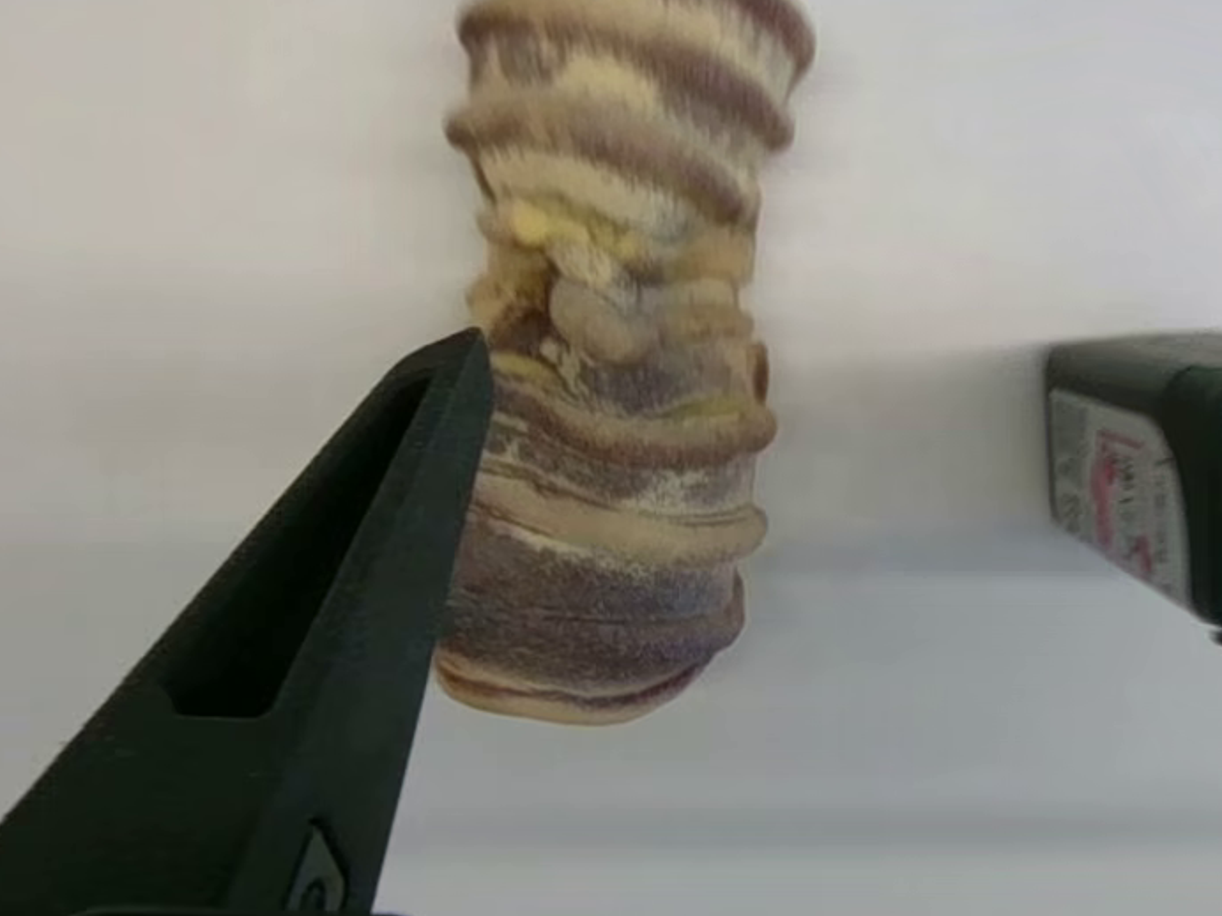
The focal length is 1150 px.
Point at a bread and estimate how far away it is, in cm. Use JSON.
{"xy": [635, 38], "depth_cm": 21.1}
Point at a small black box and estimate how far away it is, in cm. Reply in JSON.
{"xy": [1169, 492], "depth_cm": 20.9}
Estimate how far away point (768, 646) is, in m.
0.280
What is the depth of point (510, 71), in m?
0.211
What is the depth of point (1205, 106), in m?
0.281
